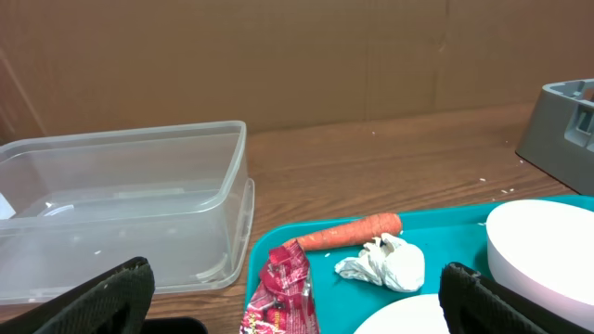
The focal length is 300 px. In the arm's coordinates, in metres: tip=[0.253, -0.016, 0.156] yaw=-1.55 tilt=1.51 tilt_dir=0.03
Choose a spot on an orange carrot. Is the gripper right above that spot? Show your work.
Orange carrot: pixel (354, 233)
Spot straight below the gripper: below the image
Offset right in the image ≈ 0.050 m
Offset up in the image ≈ 0.172 m
Image right, in the arm's axes = (cos(yaw), sin(yaw)) = (cos(-1.55), sin(-1.55)) = (0.021, -1.000)
Image up, in the arm's axes = (-sin(yaw), cos(yaw)) = (1.000, 0.021)
Move = offset right × image right + offset up × image up = 0.050 × (0.021, -1.000) + 0.172 × (1.000, 0.021) = (0.173, -0.046) m
Goal = tip + move = (0.253, -0.016) + (0.173, -0.046) = (0.426, -0.062) m
Length of the move = √(0.173² + (-0.046)²) = 0.179 m
Lined up (within 0.02 m)? 0.179 ≥ 0.02, so no
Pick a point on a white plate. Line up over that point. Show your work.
White plate: pixel (411, 315)
Spot straight below the gripper: below the image
Offset right in the image ≈ 0.082 m
Offset up in the image ≈ 0.082 m
Image right, in the arm's axes = (cos(yaw), sin(yaw)) = (cos(-1.55), sin(-1.55)) = (0.021, -1.000)
Image up, in the arm's axes = (-sin(yaw), cos(yaw)) = (1.000, 0.021)
Move = offset right × image right + offset up × image up = 0.082 × (0.021, -1.000) + 0.082 × (1.000, 0.021) = (0.084, -0.080) m
Goal = tip + move = (0.253, -0.016) + (0.084, -0.080) = (0.337, -0.096) m
Length of the move = √(0.084² + (-0.080)²) = 0.116 m
Lined up already (within 0.02 m)? 0.116 ≥ 0.02, so no
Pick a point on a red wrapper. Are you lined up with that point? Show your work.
Red wrapper: pixel (281, 310)
Spot straight below the gripper: below the image
Offset right in the image ≈ -0.021 m
Offset up in the image ≈ 0.087 m
Image right, in the arm's axes = (cos(yaw), sin(yaw)) = (cos(-1.55), sin(-1.55)) = (0.021, -1.000)
Image up, in the arm's axes = (-sin(yaw), cos(yaw)) = (1.000, 0.021)
Move = offset right × image right + offset up × image up = -0.021 × (0.021, -1.000) + 0.087 × (1.000, 0.021) = (0.087, 0.023) m
Goal = tip + move = (0.253, -0.016) + (0.087, 0.023) = (0.340, 0.007) m
Length of the move = √(0.087² + 0.023²) = 0.090 m
Lined up (within 0.02 m)? 0.090 ≥ 0.02, so no
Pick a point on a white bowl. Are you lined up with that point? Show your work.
White bowl: pixel (539, 230)
Spot straight below the gripper: below the image
Offset right in the image ≈ 0.208 m
Offset up in the image ≈ 0.137 m
Image right, in the arm's axes = (cos(yaw), sin(yaw)) = (cos(-1.55), sin(-1.55)) = (0.021, -1.000)
Image up, in the arm's axes = (-sin(yaw), cos(yaw)) = (1.000, 0.021)
Move = offset right × image right + offset up × image up = 0.208 × (0.021, -1.000) + 0.137 × (1.000, 0.021) = (0.141, -0.205) m
Goal = tip + move = (0.253, -0.016) + (0.141, -0.205) = (0.394, -0.221) m
Length of the move = √(0.141² + (-0.205)²) = 0.249 m
Lined up (within 0.02 m)? 0.249 ≥ 0.02, so no
